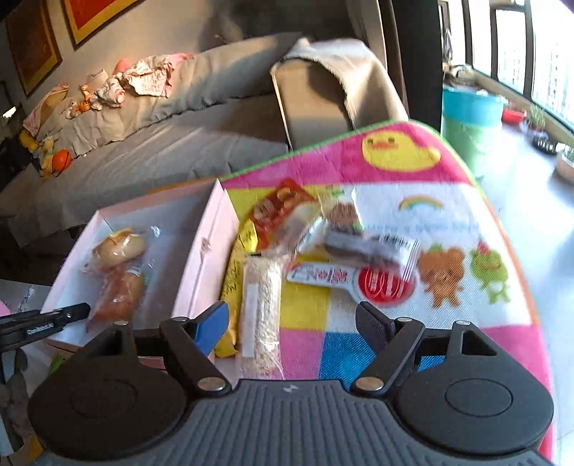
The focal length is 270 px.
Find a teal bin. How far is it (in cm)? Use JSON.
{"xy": [471, 115], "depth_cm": 89.2}
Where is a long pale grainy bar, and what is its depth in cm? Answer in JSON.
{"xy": [260, 356], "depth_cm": 18.0}
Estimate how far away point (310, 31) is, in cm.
92.0
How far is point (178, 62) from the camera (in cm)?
100.8
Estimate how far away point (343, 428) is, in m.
0.04
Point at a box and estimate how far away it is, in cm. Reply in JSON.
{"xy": [196, 266], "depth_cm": 20.8}
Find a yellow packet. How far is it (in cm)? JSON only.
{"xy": [246, 243], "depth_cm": 26.9}
